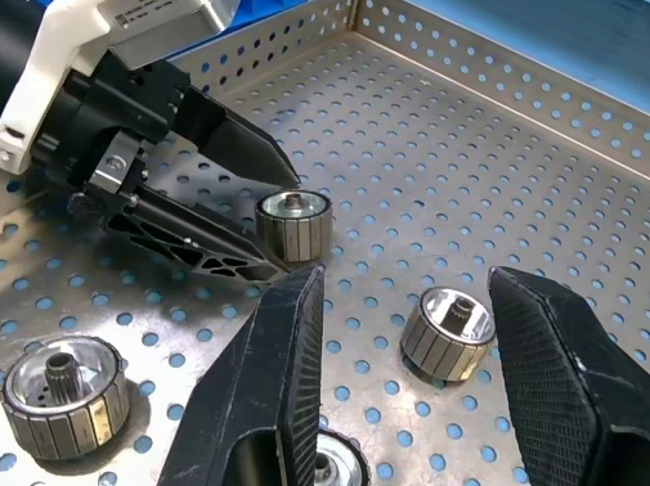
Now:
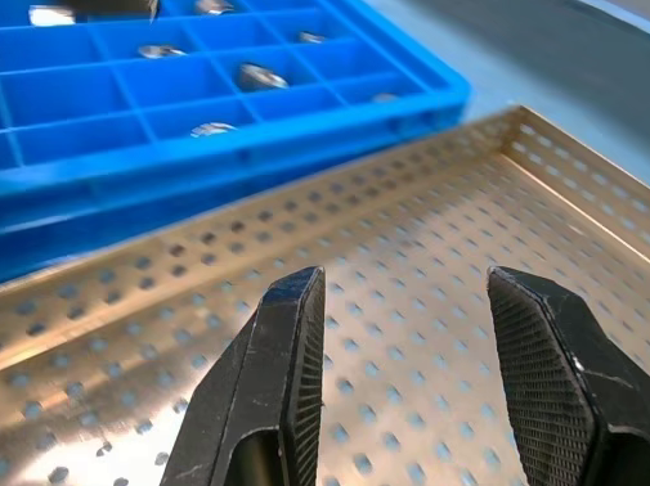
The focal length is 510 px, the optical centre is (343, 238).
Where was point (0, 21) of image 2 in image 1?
out of view
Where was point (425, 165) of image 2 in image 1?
[284, 43]
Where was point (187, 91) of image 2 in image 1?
hidden
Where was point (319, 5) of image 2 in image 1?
out of view
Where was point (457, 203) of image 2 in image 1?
[320, 74]
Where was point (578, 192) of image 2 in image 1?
[422, 51]
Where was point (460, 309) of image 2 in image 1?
[337, 153]
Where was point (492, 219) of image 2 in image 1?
[353, 83]
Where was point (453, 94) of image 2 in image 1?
out of view
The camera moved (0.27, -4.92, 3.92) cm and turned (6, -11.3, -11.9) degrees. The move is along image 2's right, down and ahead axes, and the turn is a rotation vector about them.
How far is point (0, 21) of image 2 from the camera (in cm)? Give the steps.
Same point in image 1: out of view, so can't triangulate
Depth by eye ≈ 32.1 cm
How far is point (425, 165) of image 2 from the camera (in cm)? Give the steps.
Same point in image 1: (284, 43)
Lens distortion: small
With the camera's turn undone = (284, 43) rotated by (-6, 11.3, 11.9) degrees = (419, 104)
Shift in y = 104 - 165 = -61 px
Pixels from centre = 104 - 238 = -134 px
Depth = (focal length × move down - pixels from centre × move ahead) / shift = (510 × (-4.92) - (-134) × 3.92) / (-61) = (-2509.2 - (-525.28)) / (-61) = -1983.92 / (-61) = 32.5 cm
